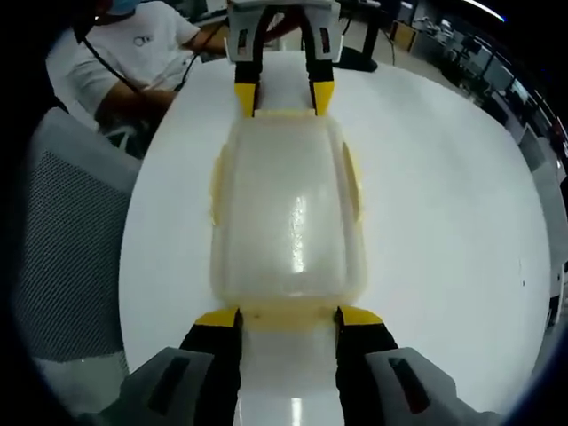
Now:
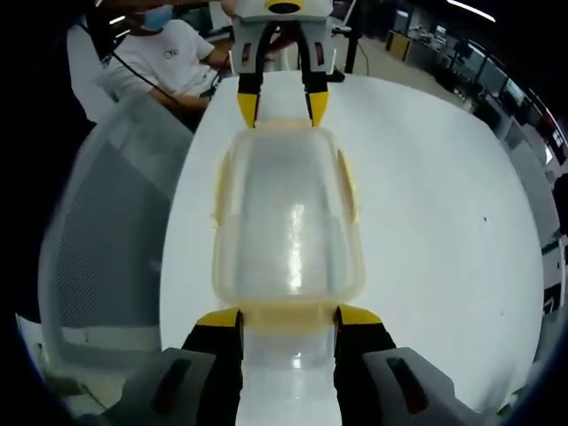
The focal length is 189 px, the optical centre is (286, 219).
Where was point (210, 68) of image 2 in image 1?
[194, 54]
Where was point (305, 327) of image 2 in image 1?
moved
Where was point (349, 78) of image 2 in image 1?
[378, 69]
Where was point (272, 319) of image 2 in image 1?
moved
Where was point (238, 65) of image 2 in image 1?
moved
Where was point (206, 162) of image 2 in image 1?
[152, 232]
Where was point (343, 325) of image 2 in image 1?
on the gripper
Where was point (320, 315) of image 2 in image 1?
moved
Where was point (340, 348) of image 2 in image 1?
on the gripper
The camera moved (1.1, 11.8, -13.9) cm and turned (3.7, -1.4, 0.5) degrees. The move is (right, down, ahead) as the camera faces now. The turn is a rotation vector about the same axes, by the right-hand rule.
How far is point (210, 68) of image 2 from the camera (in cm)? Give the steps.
In image 1: (194, 54)
Lens distortion: too large to triangulate
Depth by eye ~ 63.9 cm
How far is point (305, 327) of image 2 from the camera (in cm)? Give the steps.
In image 1: it moved, so can't triangulate
Depth by eye ~ 11.4 cm
